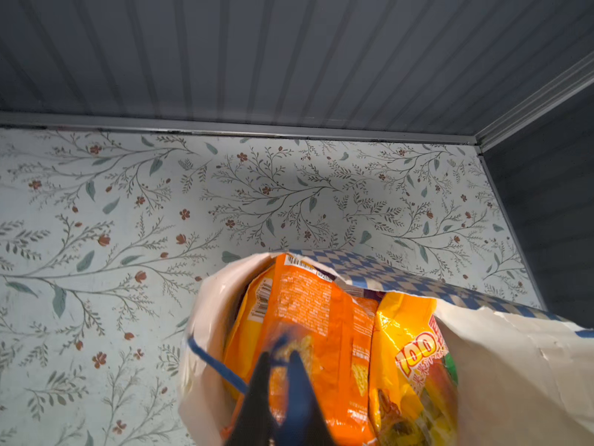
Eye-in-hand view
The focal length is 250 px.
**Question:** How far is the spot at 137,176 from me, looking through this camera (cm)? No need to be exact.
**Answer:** 39 centimetres.

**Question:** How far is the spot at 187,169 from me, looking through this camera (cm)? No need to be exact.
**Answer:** 42 centimetres.

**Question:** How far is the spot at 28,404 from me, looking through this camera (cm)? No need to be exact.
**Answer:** 27 centimetres.

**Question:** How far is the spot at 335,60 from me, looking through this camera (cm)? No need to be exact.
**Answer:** 42 centimetres.

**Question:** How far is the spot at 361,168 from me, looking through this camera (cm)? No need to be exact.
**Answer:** 54 centimetres.

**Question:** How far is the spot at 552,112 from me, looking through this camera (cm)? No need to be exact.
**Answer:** 61 centimetres.

